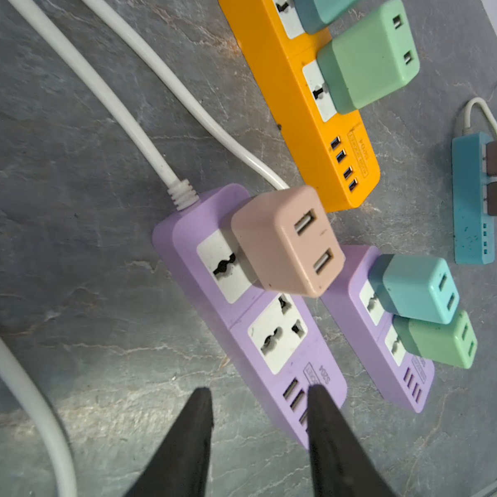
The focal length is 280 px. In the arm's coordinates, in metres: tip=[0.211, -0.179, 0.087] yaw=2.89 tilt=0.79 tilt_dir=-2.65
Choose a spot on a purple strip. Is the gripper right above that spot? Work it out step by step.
Purple strip: at (239, 312)
Where the gripper would land: (168, 347)
Gap right in the picture ≈ 0.025 m
Gap up in the picture ≈ 0.020 m
Picture right, in the arm's axes = (cos(yaw), sin(yaw)) = (cos(2.89), sin(2.89)) = (-0.969, 0.249)
Picture up, in the arm's axes = (-sin(yaw), cos(yaw)) = (-0.249, -0.969)
Move = gap right * picture right + gap up * picture up = 0.025 * (-0.969, 0.249) + 0.020 * (-0.249, -0.969) = (-0.029, -0.013) m
Goal = tip + move = (0.211, -0.179) + (-0.029, -0.013) = (0.182, -0.192) m
Length of the move = sqrt((-0.029)^2 + (-0.013)^2) = 0.032 m
Lined up (within 0.02 m)? 0.032 >= 0.02, so no
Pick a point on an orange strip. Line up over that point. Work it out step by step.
Orange strip: at (285, 108)
Where the gripper would land: (168, 347)
Gap right in the picture ≈ 0.072 m
Gap up in the picture ≈ 0.139 m
Picture right, in the arm's axes = (cos(yaw), sin(yaw)) = (cos(2.89), sin(2.89)) = (-0.969, 0.249)
Picture up, in the arm's axes = (-sin(yaw), cos(yaw)) = (-0.249, -0.969)
Move = gap right * picture right + gap up * picture up = 0.072 * (-0.969, 0.249) + 0.139 * (-0.249, -0.969) = (-0.104, -0.117) m
Goal = tip + move = (0.211, -0.179) + (-0.104, -0.117) = (0.107, -0.296) m
Length of the move = sqrt((-0.104)^2 + (-0.117)^2) = 0.157 m
Lined up to begin with (within 0.02 m)? 0.157 >= 0.02, so no
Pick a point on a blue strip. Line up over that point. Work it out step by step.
Blue strip: at (473, 198)
Where the gripper would land: (168, 347)
Gap right in the picture ≈ 0.383 m
Gap up in the picture ≈ 0.115 m
Picture right, in the arm's axes = (cos(yaw), sin(yaw)) = (cos(2.89), sin(2.89)) = (-0.969, 0.249)
Picture up, in the arm's axes = (-sin(yaw), cos(yaw)) = (-0.249, -0.969)
Move = gap right * picture right + gap up * picture up = 0.383 * (-0.969, 0.249) + 0.115 * (-0.249, -0.969) = (-0.400, -0.016) m
Goal = tip + move = (0.211, -0.179) + (-0.400, -0.016) = (-0.189, -0.195) m
Length of the move = sqrt((-0.400)^2 + (-0.016)^2) = 0.400 m
Lined up to begin with (within 0.02 m)? 0.400 >= 0.02, so no
